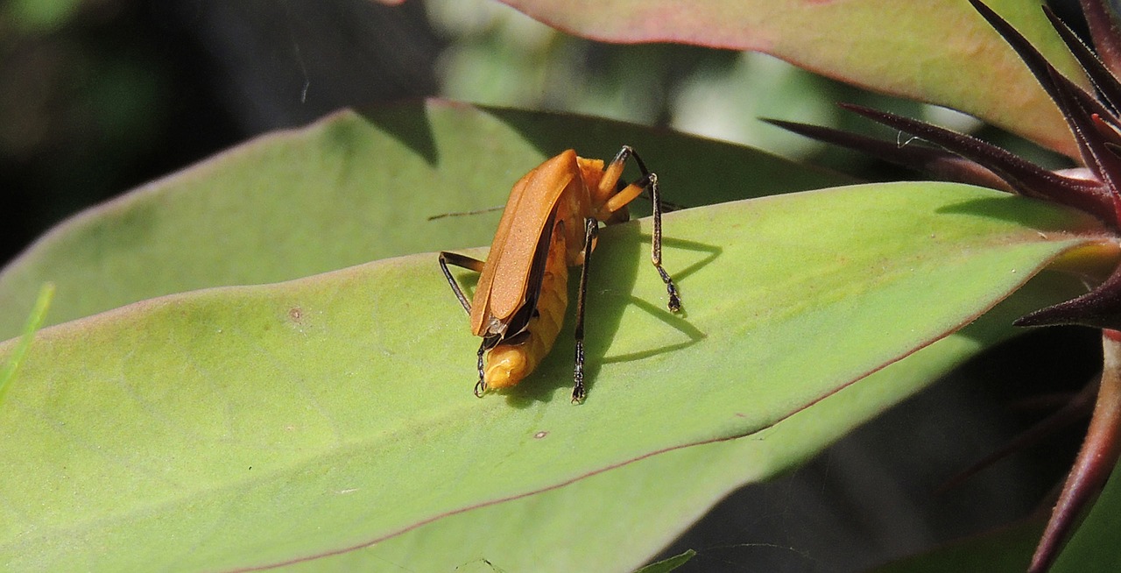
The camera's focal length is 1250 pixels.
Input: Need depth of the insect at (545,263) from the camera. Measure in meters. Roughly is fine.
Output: That's 0.05 meters.
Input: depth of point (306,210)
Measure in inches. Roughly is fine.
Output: I'd say 2 inches.
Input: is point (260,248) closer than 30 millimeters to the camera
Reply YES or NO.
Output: NO.
